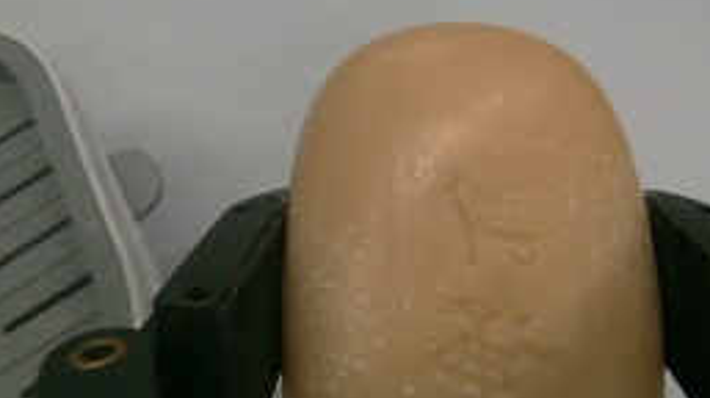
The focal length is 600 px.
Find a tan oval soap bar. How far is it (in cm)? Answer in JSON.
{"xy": [473, 391], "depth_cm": 7.3}
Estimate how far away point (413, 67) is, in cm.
9.2
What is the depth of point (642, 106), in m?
0.216
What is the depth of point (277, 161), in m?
0.199
